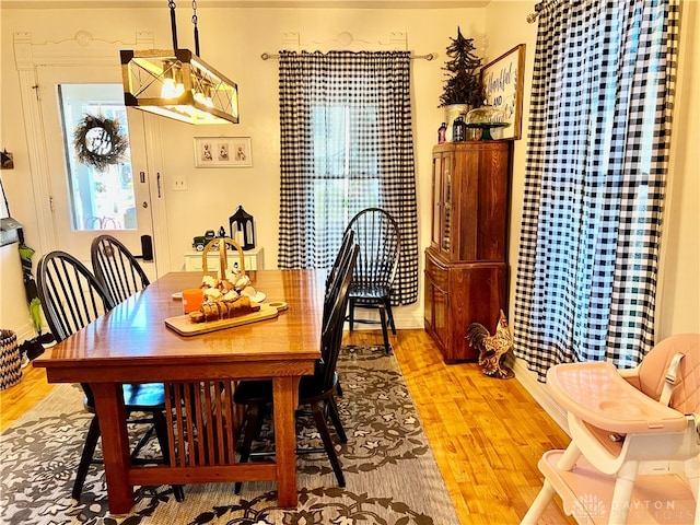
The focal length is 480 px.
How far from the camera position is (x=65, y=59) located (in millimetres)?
3607

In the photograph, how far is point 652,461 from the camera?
127 cm

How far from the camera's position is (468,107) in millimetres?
3510

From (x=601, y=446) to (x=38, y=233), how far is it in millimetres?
4125

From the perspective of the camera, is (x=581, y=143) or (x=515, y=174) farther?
(x=515, y=174)

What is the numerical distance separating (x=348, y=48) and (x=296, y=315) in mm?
2506

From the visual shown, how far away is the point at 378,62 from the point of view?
366 centimetres

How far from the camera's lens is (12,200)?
12.4ft

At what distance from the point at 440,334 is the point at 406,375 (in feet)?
1.54

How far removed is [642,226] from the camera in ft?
5.66

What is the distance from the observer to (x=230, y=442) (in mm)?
1902

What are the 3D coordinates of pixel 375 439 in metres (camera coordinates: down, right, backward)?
(0.89, 0.13, -2.40)

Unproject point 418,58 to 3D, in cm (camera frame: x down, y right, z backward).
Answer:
(-160, 54, -375)

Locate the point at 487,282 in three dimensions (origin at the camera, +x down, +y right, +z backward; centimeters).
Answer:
(14, 93, -323)

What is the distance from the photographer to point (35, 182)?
3.76 meters

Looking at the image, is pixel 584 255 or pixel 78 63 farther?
pixel 78 63

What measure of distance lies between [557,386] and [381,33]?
10.3 feet

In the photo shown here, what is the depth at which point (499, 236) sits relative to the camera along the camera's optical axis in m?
3.20

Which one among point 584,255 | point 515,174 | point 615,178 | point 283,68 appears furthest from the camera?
point 283,68

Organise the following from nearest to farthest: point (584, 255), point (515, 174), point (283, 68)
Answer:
point (584, 255), point (515, 174), point (283, 68)

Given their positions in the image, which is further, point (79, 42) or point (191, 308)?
point (79, 42)

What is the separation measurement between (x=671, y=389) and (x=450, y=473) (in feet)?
3.45

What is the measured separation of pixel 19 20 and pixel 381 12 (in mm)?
2707
